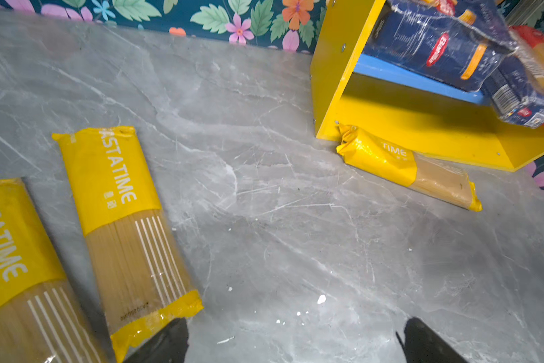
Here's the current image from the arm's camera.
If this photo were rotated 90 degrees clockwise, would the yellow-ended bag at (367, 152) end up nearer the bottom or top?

bottom

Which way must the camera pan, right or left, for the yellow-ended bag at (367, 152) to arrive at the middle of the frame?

right

